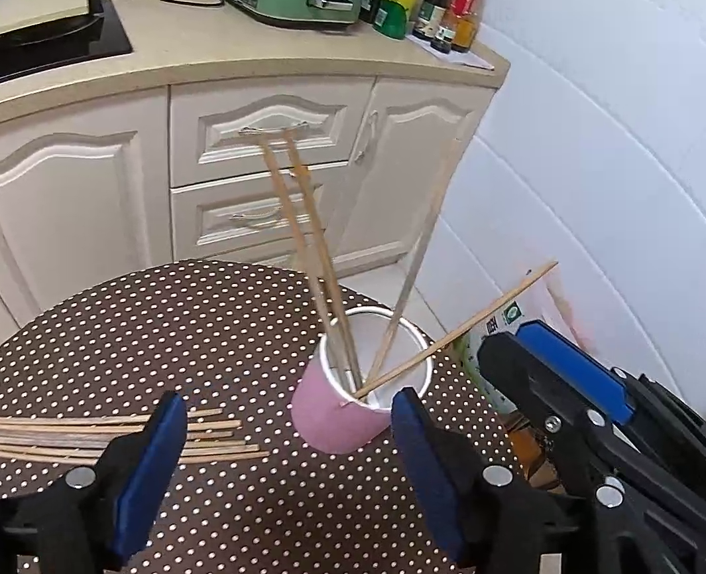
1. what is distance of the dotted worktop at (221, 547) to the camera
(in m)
0.250 meters
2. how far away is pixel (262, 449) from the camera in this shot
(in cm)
30.9 centimeters
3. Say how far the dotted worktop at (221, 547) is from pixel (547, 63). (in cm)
108.0 centimeters
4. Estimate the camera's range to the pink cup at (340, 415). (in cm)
26.2 centimeters
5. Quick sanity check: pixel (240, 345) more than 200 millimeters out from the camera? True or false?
true
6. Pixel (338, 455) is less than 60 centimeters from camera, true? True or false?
true
